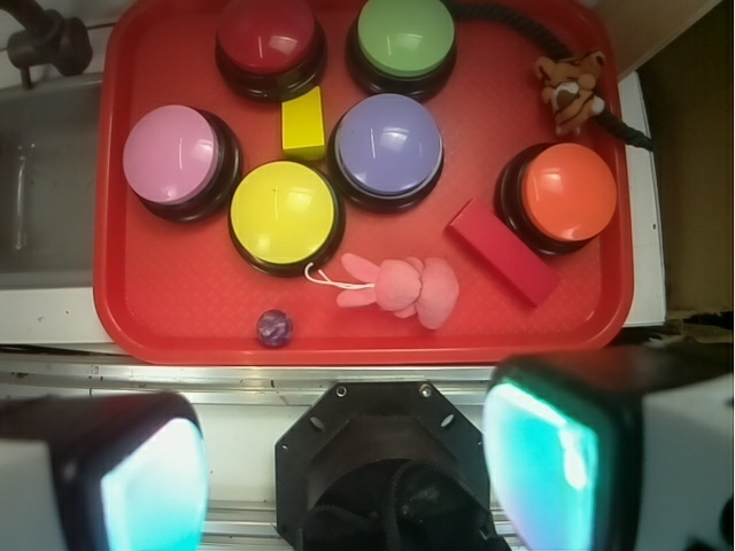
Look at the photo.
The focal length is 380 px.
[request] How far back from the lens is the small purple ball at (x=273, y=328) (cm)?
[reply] 26.6 centimetres
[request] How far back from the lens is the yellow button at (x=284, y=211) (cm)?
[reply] 25.1 centimetres
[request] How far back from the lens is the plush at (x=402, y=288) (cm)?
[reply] 24.9 centimetres
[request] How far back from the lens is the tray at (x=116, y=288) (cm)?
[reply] 28.0 centimetres
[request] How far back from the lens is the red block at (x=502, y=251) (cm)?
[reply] 27.6 centimetres
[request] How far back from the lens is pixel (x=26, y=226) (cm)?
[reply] 28.5 centimetres
